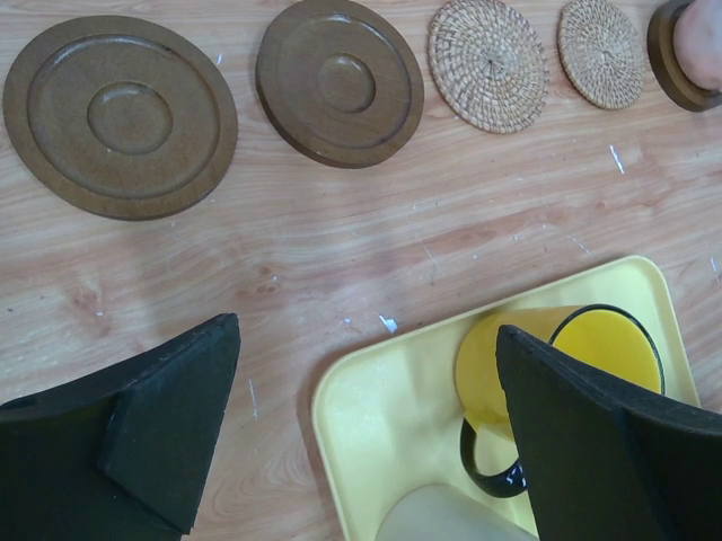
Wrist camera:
[INFO] true distance the spot at (355,250) to the spot at (344,299): 3.1 centimeters.
[INFO] true distance the spot at (412,92) to the spot at (354,280): 13.1 centimeters.
[INFO] true distance the spot at (399,503) to the spot at (480,398): 8.1 centimeters.
[INFO] depth of the spot at (480,398): 26.4 centimeters.
[INFO] sensor-to-spot at (412,92) distance: 29.3 centimeters.
[INFO] the spot at (354,280) depth: 27.7 centimeters.
[INFO] farther from viewpoint the spot at (399,503) vs the spot at (41,329): The spot at (399,503).
[INFO] the spot at (344,299) distance to camera: 27.3 centimeters.
